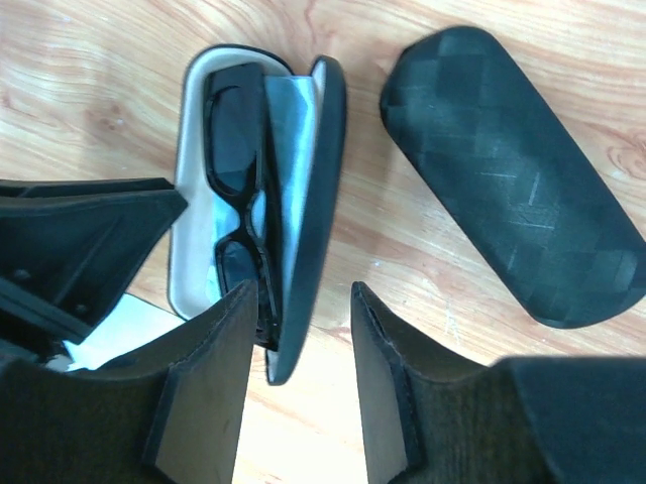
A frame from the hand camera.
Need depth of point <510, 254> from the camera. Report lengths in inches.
The depth is 7.2 inches.
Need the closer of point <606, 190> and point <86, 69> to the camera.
Point <606, 190> is nearer the lens.
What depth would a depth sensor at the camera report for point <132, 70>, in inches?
9.0 inches.
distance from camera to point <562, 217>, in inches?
That's 6.7 inches.
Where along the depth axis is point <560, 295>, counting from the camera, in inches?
About 7.3 inches.
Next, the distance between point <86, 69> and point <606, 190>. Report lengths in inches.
roughly 11.2 inches
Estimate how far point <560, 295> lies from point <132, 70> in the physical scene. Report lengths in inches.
Roughly 10.3 inches in a straight line.
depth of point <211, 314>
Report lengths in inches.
Close to 4.2 inches.
